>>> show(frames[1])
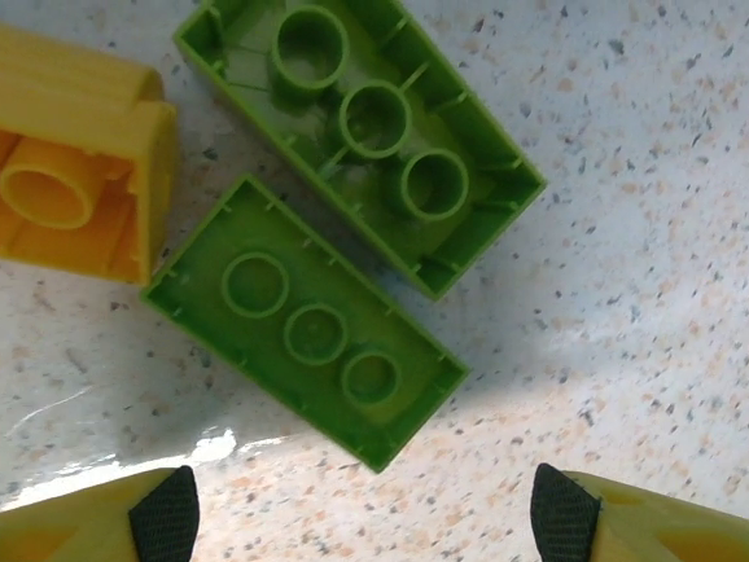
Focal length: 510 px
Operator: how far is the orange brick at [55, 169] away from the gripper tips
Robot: 0.074 m
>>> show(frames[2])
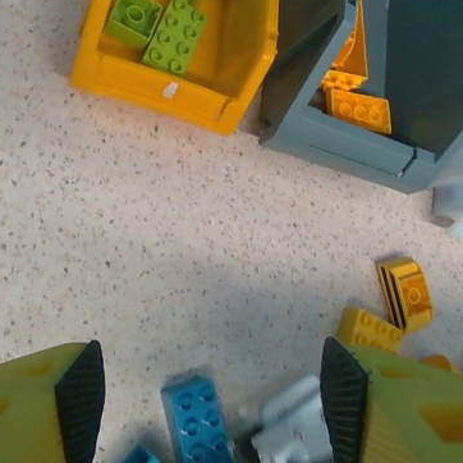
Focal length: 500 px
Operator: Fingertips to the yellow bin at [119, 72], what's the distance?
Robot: 0.258 m
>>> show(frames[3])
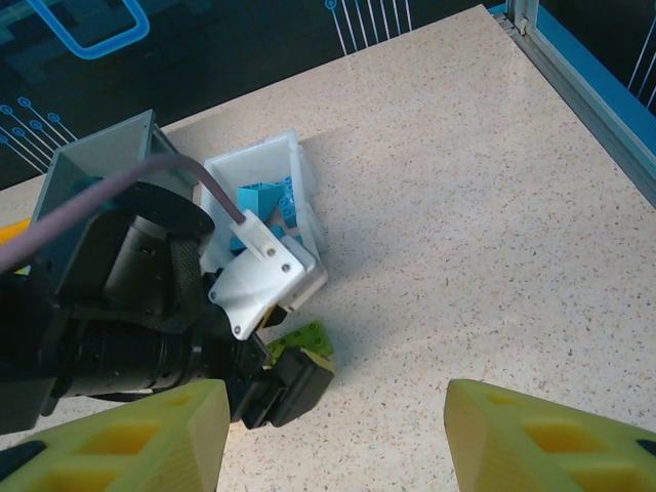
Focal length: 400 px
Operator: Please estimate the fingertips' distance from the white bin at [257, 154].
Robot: 0.425 m
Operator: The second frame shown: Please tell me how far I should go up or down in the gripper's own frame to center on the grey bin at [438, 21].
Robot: up 0.004 m
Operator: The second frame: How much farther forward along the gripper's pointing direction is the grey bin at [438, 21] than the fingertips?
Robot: 0.391 m
